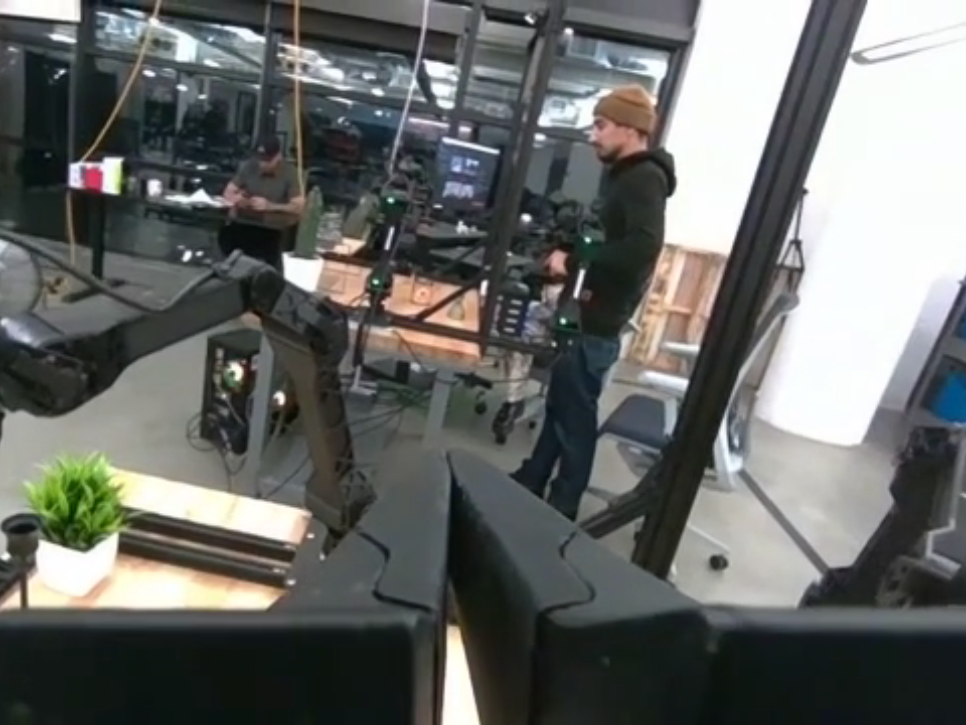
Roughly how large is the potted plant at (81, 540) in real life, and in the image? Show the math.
True size ≈ 16.2 cm
Endpoints: (70, 457), (88, 592)
Apparent size = √((88 − 70)² + (592 − 457)²) = 136 px
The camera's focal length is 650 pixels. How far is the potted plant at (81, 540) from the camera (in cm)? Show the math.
Depth = focal length × true size ÷ apparent size = 650 × 16.2 ÷ 136 = 77.4 cm
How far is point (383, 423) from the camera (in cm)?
309.1
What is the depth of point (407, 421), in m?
3.194
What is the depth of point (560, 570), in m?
0.065
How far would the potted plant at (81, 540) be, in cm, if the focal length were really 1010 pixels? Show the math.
Depth = focal length × true size ÷ apparent size = 1010 × 16.2 ÷ 136 = 120.3 cm
